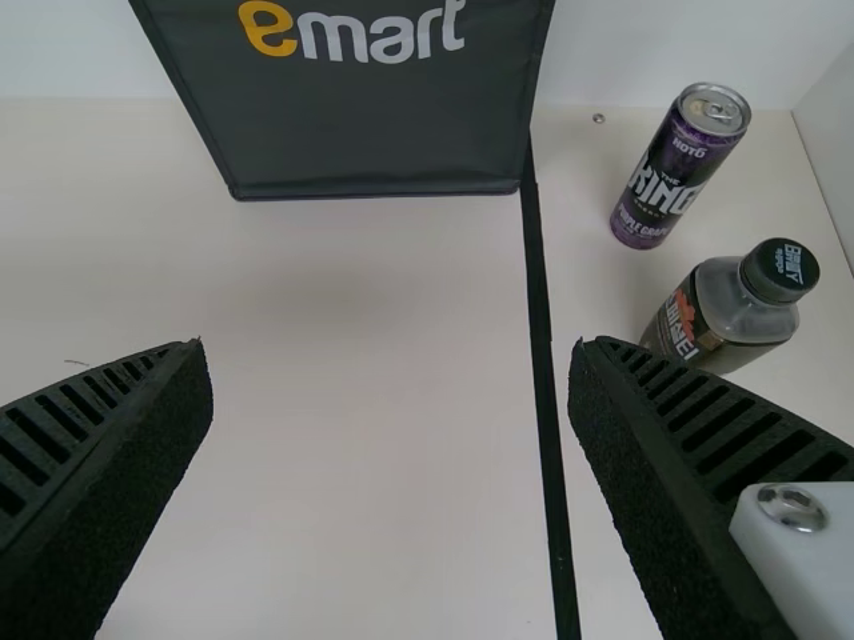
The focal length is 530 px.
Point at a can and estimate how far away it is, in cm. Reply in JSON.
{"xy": [707, 120], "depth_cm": 38.5}
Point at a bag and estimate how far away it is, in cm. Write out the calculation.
Location: (315, 99)
Endpoints: (182, 100), (533, 100)
Size in the image = 533 - 182 = 351 px
True size ~ 28.1 cm
Depth = focal length * true size / size in the image = 530 * 28.1 / 351 = 42.4 cm
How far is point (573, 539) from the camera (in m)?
0.399
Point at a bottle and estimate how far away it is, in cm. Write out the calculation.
Location: (730, 312)
Endpoints: (706, 262), (759, 356)
Size in the image = sqrt((759 - 706)**2 + (356 - 262)**2) = 108 px
True size ~ 7.3 cm
Depth = focal length * true size / size in the image = 530 * 7.3 / 108 = 35.8 cm
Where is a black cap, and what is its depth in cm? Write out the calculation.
Location: (781, 270)
Endpoints: (756, 295), (804, 247)
Size in the image = sqrt((804 - 756)**2 + (295 - 247)**2) = 68 px
True size ~ 4.2 cm
Depth = focal length * true size / size in the image = 530 * 4.2 / 68 = 32.7 cm
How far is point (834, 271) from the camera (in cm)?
50.7
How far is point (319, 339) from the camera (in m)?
0.466
